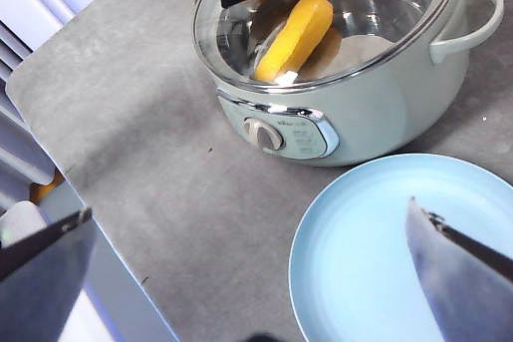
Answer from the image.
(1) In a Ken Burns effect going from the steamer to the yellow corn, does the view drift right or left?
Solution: left
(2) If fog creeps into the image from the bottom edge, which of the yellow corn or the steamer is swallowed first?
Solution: the steamer
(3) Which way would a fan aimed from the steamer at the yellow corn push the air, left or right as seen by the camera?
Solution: left
